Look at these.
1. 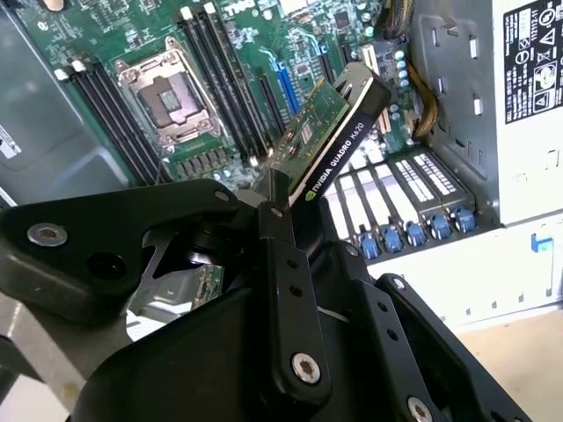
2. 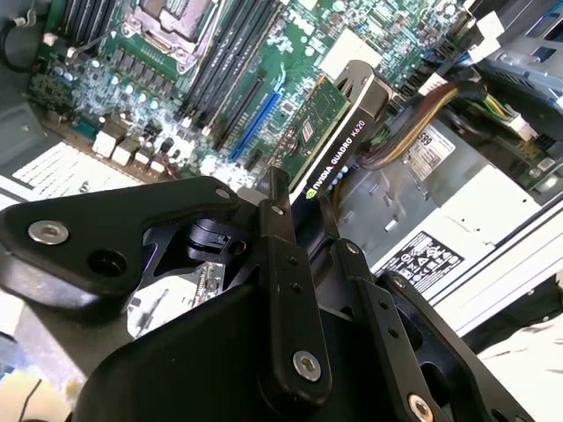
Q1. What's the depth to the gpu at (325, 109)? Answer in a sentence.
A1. The camera is 5.7 inches from the gpu at (325, 109).

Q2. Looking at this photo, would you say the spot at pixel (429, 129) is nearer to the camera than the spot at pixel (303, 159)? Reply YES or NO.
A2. NO

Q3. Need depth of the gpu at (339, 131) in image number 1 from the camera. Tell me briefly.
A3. 5.1 inches, roughly.

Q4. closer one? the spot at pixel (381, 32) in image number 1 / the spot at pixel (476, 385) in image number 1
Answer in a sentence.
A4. The nearer one is the spot at pixel (476, 385) in image number 1.

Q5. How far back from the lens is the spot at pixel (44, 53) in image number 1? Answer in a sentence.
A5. The spot at pixel (44, 53) in image number 1 sits about 12.8 inches away.

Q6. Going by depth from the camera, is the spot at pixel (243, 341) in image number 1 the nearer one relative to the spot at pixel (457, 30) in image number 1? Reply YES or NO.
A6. YES

